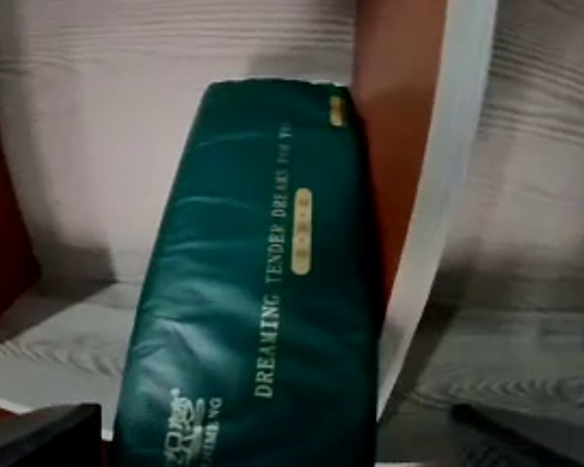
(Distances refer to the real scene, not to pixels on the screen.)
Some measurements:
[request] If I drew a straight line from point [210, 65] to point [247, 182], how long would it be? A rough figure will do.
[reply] 11 centimeters
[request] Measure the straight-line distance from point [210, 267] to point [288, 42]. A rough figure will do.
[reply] 15 centimeters
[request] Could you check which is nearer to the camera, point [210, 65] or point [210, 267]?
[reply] point [210, 267]
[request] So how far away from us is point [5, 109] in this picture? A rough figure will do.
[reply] 19 centimeters
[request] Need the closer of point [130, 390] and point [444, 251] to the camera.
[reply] point [130, 390]
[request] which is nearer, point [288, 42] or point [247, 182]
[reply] point [247, 182]
